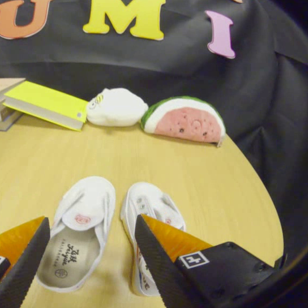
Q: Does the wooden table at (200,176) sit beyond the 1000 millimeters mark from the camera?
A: no
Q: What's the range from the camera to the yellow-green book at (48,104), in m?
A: 0.416 meters
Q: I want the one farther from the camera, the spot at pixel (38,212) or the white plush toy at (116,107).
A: the white plush toy at (116,107)
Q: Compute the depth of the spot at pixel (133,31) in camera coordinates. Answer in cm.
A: 54.5 centimeters
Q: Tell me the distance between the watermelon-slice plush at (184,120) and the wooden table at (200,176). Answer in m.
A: 0.202 meters
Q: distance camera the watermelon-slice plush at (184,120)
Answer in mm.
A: 518 millimeters
